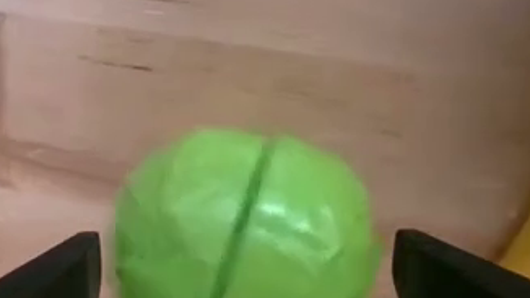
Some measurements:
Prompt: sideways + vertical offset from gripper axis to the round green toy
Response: left by 5 millimetres, up by 12 millimetres

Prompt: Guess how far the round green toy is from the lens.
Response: 86 millimetres

